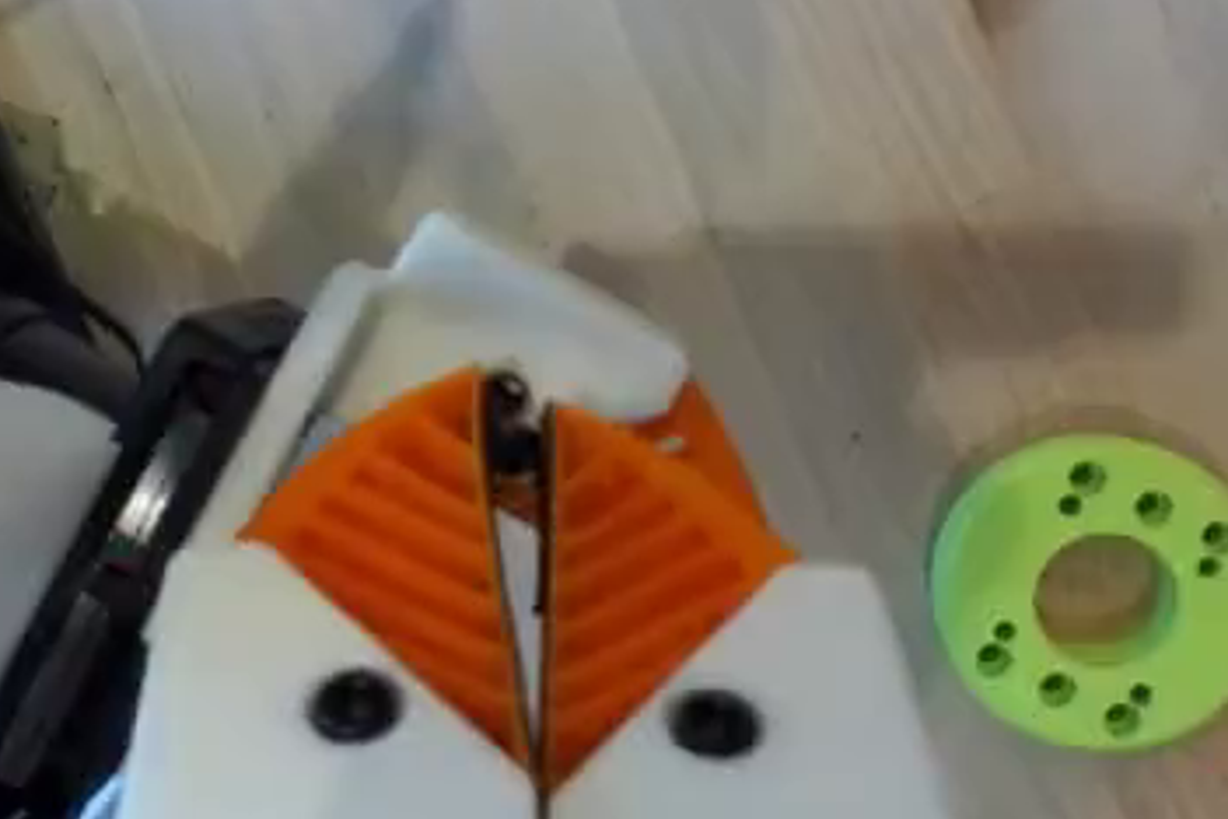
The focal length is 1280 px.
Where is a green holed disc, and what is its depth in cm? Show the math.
Location: (1096, 589)
Edges: (1100, 435), (1100, 750)
Span in pixels = 750 − 435 = 315 px
True span ≈ 8.9 cm
Distance = focal length × true span ÷ span in pixels = 1280 × 8.9 ÷ 315 = 36.2 cm
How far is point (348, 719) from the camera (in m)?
0.137
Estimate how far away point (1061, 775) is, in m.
0.381
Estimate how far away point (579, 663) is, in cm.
15.2
